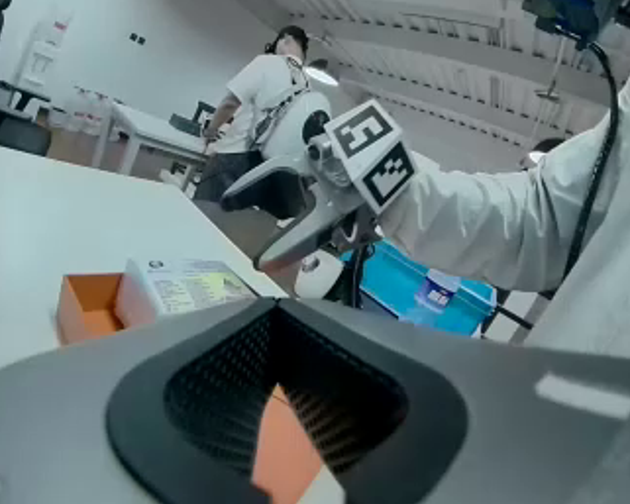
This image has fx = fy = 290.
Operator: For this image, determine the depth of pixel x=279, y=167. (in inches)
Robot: approx. 12.7 in
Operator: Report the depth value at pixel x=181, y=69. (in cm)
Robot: approx. 305.6 cm
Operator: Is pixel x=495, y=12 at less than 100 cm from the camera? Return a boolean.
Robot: false
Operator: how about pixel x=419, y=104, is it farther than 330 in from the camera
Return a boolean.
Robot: false
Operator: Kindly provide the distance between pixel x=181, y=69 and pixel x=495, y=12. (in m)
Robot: approx. 3.593 m
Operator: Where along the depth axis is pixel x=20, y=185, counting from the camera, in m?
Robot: approx. 0.345 m
